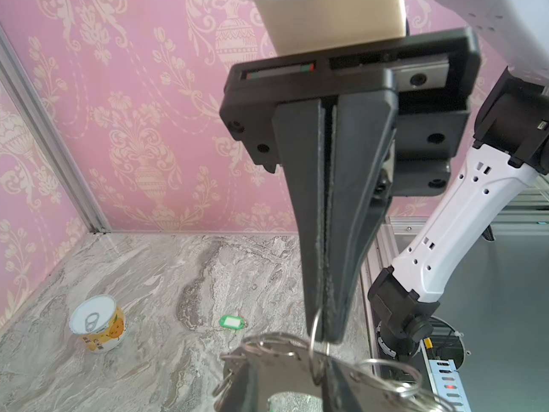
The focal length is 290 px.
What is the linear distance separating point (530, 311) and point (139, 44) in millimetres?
871

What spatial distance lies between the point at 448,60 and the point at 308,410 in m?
0.462

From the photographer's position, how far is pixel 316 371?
0.093 meters

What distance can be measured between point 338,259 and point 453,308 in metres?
0.548

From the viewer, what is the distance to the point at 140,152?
715mm

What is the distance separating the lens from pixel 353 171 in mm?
96

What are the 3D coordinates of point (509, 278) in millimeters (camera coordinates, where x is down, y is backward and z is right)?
(136, -543, 471)

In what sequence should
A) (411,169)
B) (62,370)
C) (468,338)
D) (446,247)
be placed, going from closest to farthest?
(411,169) < (446,247) < (468,338) < (62,370)

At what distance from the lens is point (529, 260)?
57.0 centimetres

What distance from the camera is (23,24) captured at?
58.6 centimetres

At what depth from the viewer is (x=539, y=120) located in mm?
277

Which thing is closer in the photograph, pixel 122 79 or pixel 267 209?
pixel 122 79

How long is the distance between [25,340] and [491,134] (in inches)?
32.67

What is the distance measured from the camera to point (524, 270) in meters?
0.555

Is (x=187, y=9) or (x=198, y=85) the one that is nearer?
(x=187, y=9)

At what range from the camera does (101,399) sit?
471 mm

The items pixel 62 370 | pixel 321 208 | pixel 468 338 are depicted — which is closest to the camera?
pixel 321 208

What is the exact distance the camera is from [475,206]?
32.6cm

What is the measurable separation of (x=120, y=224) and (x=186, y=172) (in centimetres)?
29.4

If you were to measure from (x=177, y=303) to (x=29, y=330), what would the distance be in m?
0.287

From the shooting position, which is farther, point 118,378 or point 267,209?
point 267,209

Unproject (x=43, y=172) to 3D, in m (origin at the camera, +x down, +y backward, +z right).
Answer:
(-0.072, -0.710, -0.542)

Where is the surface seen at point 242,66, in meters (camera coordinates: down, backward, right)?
(-0.058, -0.130, -0.014)
